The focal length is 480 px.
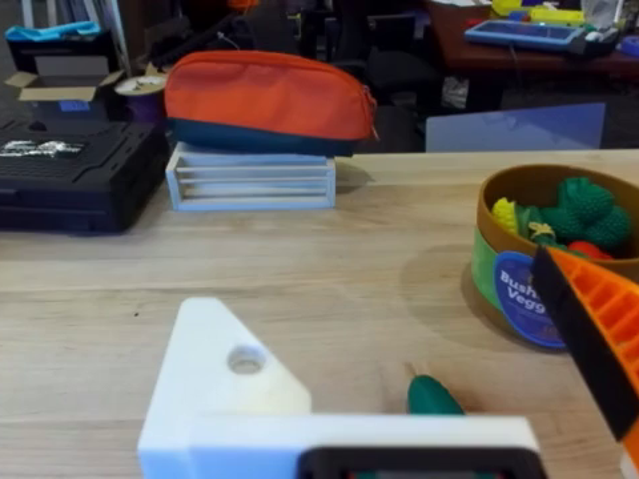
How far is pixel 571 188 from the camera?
1.318 feet

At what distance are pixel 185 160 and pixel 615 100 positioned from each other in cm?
326.9

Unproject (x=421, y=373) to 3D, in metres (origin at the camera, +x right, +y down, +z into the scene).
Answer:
(0.076, 0.100, 0.363)

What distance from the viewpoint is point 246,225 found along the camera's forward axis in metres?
0.52

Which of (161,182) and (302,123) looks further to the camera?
(161,182)

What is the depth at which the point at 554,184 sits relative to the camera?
42.5 centimetres

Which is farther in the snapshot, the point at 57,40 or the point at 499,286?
the point at 57,40

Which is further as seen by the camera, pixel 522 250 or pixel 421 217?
pixel 421 217

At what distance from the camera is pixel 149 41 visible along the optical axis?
2.31 m

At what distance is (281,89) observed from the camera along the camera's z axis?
0.51 m

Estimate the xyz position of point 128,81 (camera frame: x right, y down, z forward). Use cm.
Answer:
(-86.4, -71.2, 217.7)

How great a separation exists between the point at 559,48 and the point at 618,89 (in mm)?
2159

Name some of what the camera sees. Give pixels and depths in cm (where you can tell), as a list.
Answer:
- bucket (511, 285): 35.9 cm
- white tray (252, 176): 53.8 cm
- orange pouch (265, 96): 51.5 cm
- black case (33, 174): 47.3 cm
- dark green vegetable (434, 394): 31.5 cm
- bare white holder (225, 379)

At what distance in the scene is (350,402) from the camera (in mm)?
342

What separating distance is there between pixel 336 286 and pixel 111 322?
7.74 inches

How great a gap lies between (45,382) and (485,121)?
1456 millimetres

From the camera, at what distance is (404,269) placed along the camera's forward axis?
0.46 m

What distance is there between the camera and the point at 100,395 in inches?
13.58
